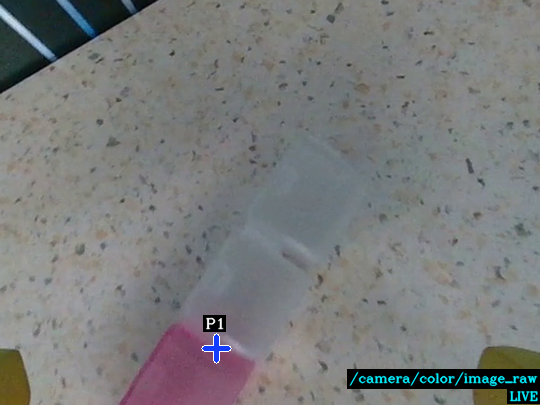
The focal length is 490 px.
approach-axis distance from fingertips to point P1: 0.020 meters
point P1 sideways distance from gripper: left 0.008 meters
